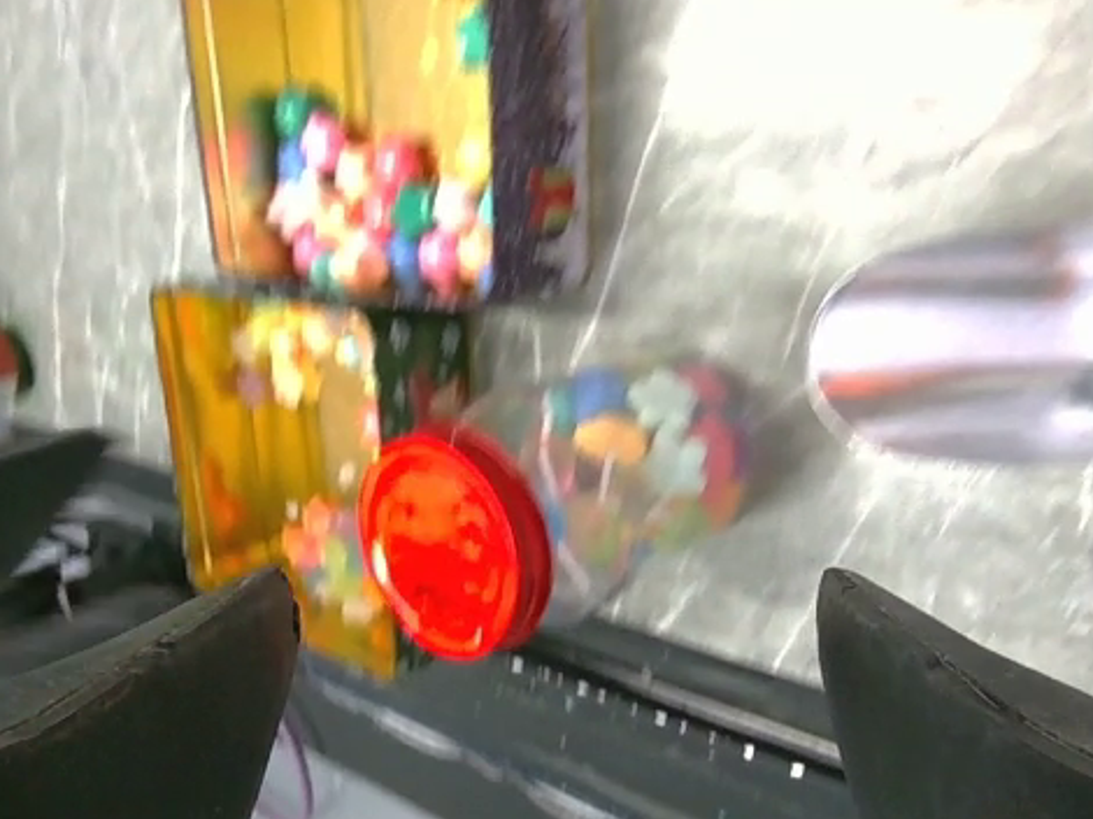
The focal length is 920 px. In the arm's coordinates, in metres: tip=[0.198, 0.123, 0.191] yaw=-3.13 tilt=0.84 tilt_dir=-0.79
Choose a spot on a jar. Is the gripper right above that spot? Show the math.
Jar: pixel (508, 517)
Spot straight below the gripper: (843, 441)
Gap right in the picture ≈ -0.061 m
Gap up in the picture ≈ -0.015 m
Picture right, in the arm's axes = (cos(yaw), sin(yaw)) = (cos(-3.13), sin(-3.13)) = (-1.000, -0.012)
Picture up, in the arm's axes = (-sin(yaw), cos(yaw)) = (0.012, -1.000)
Move = gap right × picture right + gap up × picture up = -0.061 × (-1.000, -0.012) + (-0.015) × (0.012, -1.000) = (0.061, 0.016) m
New position = tip + move = (0.198, 0.123) + (0.061, 0.016) = (0.259, 0.139) m
Length of the move = √(0.061² + 0.016²) = 0.063 m
Lined up (within 0.02 m)? 0.063 ≥ 0.02, so no
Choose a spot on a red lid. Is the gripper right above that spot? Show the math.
Red lid: pixel (456, 547)
Spot straight below the gripper: (843, 441)
Gap right in the picture ≈ -0.079 m
Gap up in the picture ≈ -0.028 m
Picture right, in the arm's axes = (cos(yaw), sin(yaw)) = (cos(-3.13), sin(-3.13)) = (-1.000, -0.012)
Picture up, in the arm's axes = (-sin(yaw), cos(yaw)) = (0.012, -1.000)
Move = gap right × picture right + gap up × picture up = -0.079 × (-1.000, -0.012) + (-0.028) × (0.012, -1.000) = (0.079, 0.029) m
New position = tip + move = (0.198, 0.123) + (0.079, 0.029) = (0.277, 0.152) m
Length of the move = √(0.079² + 0.029²) = 0.084 m
Lined up (within 0.02 m)? 0.084 ≥ 0.02, so no
